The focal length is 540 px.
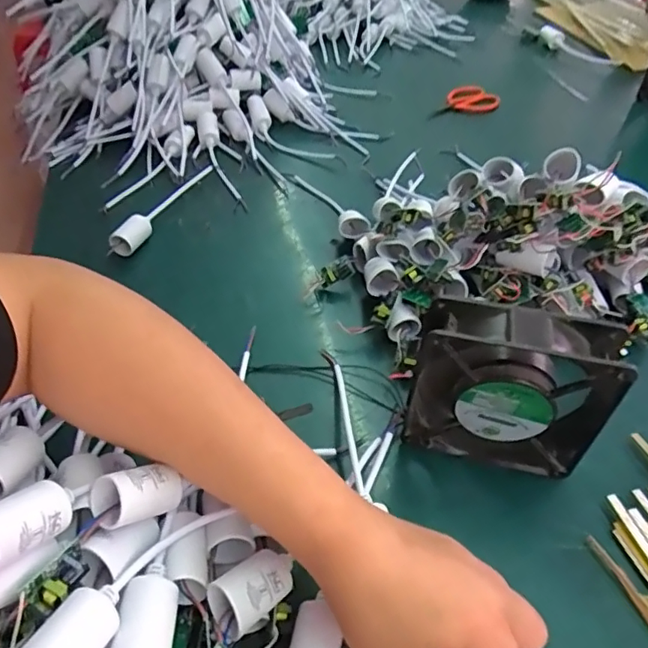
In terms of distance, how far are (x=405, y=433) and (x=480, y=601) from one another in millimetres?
156

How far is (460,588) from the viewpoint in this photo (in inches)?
10.46

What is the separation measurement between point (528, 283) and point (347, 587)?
340mm

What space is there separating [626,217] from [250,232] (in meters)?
0.370

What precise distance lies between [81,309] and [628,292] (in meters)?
0.477

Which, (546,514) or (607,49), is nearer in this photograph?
(546,514)

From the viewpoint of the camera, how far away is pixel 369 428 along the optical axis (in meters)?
0.434

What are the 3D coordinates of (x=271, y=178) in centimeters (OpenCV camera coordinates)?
(-7.4, -19.3, 73.8)

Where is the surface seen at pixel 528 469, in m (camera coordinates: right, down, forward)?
(0.146, 0.107, 0.408)

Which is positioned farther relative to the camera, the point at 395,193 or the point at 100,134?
the point at 100,134

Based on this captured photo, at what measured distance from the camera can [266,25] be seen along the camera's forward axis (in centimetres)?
77.8

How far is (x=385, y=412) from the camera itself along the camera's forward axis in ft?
1.476

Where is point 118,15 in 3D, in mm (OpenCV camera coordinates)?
(-269, -399, 703)

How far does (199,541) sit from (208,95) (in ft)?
2.195

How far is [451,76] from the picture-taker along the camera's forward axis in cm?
105.5

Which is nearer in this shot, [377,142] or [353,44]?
[377,142]

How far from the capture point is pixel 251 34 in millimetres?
793

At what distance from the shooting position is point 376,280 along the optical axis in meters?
0.512

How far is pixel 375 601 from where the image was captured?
0.830 ft

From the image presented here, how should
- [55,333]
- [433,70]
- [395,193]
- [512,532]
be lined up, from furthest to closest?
1. [433,70]
2. [395,193]
3. [512,532]
4. [55,333]

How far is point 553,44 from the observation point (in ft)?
3.611

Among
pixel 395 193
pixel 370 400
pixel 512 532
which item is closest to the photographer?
pixel 512 532

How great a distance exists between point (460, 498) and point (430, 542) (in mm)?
121
